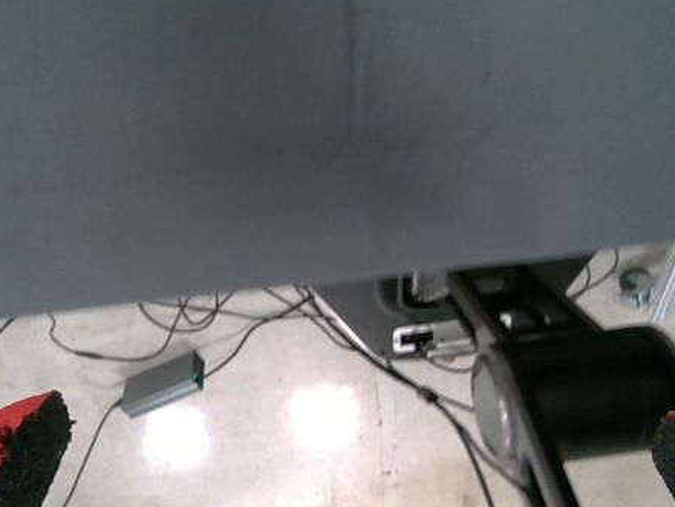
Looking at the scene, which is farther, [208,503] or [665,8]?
[208,503]

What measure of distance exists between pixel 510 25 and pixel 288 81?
7.6cm

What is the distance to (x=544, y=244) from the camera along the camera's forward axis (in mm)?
259

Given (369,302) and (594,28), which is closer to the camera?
(594,28)

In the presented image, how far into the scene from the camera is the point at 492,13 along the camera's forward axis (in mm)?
200

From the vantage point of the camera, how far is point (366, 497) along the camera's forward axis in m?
1.75

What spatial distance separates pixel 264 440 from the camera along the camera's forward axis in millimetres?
1560

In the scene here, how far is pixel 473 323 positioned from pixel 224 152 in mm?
546

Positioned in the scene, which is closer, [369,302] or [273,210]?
[273,210]

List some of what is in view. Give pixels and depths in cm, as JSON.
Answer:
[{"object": "small grey box", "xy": [166, 386], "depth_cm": 133.1}]

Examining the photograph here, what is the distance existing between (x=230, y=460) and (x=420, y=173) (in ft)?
5.00

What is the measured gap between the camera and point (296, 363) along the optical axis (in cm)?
140.9

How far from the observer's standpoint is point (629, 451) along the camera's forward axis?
0.56m

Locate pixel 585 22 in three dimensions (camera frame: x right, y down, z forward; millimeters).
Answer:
(83, -77, 206)

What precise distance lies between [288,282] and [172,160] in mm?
71

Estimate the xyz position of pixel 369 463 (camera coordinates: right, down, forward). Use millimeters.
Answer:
(90, 592, 1658)

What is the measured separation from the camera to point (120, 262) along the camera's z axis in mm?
236

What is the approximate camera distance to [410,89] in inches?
8.32
